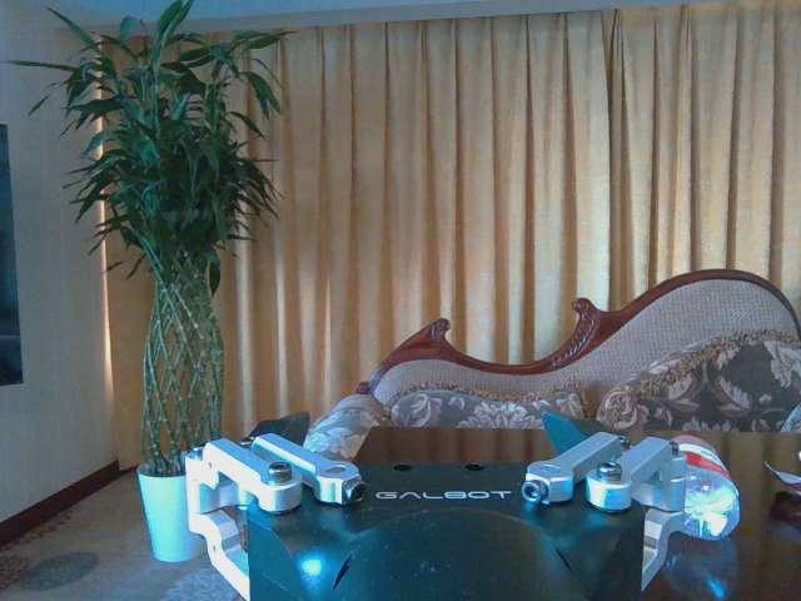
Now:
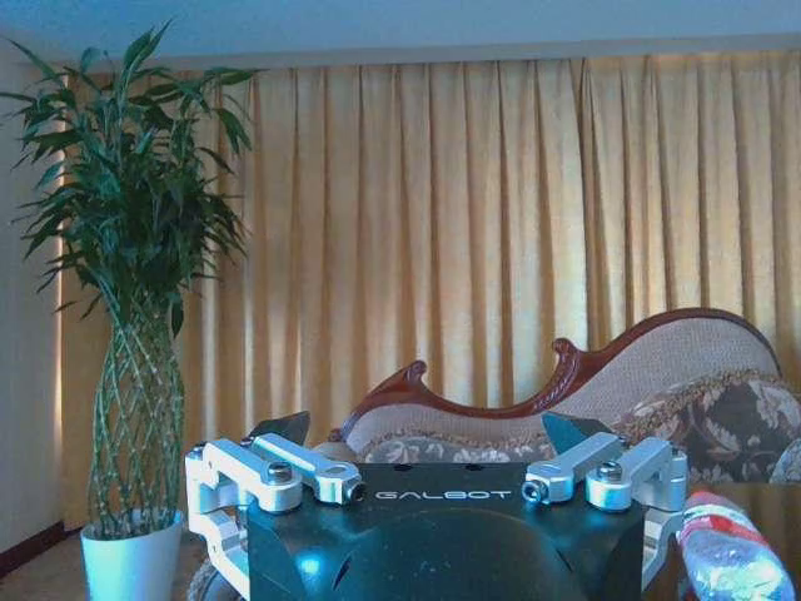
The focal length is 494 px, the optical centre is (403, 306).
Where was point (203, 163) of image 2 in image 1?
[235, 127]
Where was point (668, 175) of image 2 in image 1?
[700, 133]
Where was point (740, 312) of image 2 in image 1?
[765, 273]
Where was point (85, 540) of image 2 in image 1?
[141, 476]
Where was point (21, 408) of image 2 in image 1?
[76, 360]
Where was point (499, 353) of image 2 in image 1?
[522, 312]
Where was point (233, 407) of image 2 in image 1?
[267, 361]
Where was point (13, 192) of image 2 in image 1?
[58, 157]
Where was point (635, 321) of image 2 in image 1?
[657, 281]
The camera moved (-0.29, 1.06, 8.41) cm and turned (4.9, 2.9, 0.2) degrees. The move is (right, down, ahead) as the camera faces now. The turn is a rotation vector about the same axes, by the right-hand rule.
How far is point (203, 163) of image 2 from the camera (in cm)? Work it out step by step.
Same point in image 1: (235, 127)
Lens distortion: small
Corrected for the turn = (235, 127) rotated by (-4.9, -2.9, -0.2) degrees = (211, 171)
Disparity in x = 211 - 203 = 8 px, too small to triangulate
Depth ≈ 246.6 cm
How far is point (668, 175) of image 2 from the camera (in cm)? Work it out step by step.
Same point in image 1: (700, 133)
Lens distortion: small
Corrected for the turn = (700, 133) rotated by (-4.9, -2.9, -0.2) degrees = (660, 182)
Disparity in x = 660 - 668 = -8 px, too small to triangulate
Depth ≈ 244.6 cm
